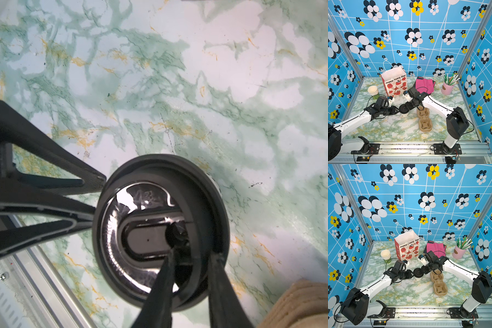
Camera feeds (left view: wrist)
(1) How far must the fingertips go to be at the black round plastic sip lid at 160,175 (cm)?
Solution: 4.5 cm
